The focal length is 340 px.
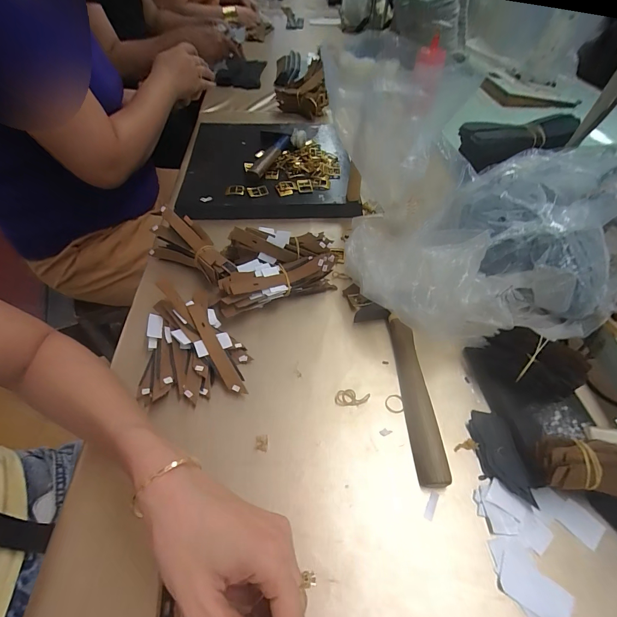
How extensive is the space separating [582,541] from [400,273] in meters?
0.276

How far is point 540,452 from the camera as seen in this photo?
0.292 meters

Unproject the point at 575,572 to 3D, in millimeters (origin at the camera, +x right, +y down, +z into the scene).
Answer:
(211, 209, 267)

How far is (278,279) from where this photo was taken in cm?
42.0

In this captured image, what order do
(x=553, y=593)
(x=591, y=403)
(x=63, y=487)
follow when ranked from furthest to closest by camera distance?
1. (x=591, y=403)
2. (x=63, y=487)
3. (x=553, y=593)

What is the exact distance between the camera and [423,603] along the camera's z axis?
0.256m

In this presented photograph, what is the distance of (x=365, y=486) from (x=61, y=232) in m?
0.656

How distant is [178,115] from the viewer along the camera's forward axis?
33.91 inches

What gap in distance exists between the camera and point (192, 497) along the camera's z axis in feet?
0.697

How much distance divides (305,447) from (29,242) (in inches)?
24.93

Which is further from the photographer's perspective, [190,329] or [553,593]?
[190,329]

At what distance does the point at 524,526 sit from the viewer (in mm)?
285

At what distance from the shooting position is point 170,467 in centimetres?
22.3

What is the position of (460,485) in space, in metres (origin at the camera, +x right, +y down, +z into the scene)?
(0.137, 0.160, 0.305)

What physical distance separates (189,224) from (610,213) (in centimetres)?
48.2

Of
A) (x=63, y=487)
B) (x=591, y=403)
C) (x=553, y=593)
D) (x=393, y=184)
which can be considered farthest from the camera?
(x=393, y=184)

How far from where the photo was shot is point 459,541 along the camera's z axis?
0.918 feet

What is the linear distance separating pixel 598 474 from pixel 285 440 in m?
0.261

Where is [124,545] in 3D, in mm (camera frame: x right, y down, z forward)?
(-154, 198, 282)

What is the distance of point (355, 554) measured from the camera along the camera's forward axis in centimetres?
27.4

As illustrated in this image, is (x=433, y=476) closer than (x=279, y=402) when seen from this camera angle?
Yes

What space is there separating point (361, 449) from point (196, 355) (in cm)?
19.5

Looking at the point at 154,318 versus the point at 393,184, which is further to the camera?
the point at 393,184
